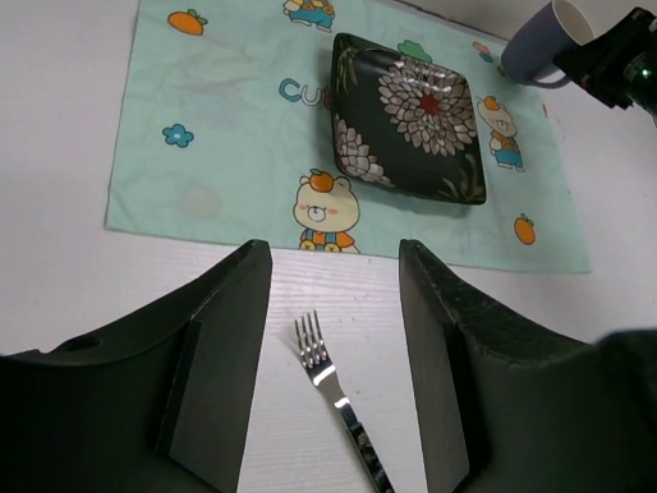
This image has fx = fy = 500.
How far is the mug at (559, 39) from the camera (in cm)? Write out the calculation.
True span ≈ 11.5 cm
Opposite edges: (518, 81), (583, 16)
Span in pixels = √((583 − 518)² + (81 − 16)²) = 92 px
Depth = focal length × true span ÷ span in pixels = 500 × 11.5 ÷ 92 = 62.5 cm
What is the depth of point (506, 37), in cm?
80.0
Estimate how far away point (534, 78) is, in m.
0.675
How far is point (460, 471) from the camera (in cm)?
7.5
